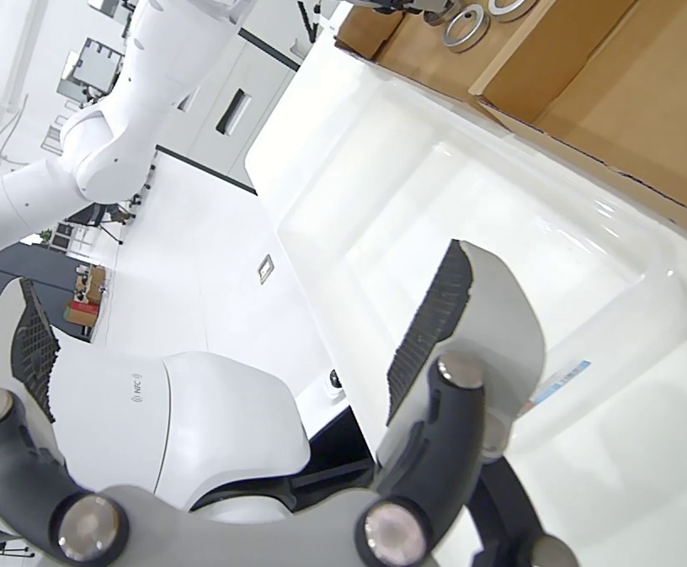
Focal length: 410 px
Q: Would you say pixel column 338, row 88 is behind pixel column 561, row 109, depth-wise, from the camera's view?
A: Yes.
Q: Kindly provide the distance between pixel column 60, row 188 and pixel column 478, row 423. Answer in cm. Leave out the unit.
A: 54.6
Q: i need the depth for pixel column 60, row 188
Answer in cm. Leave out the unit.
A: 44.1
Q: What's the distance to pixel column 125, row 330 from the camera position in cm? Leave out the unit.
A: 357.9
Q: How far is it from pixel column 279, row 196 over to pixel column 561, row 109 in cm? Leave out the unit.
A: 48.7
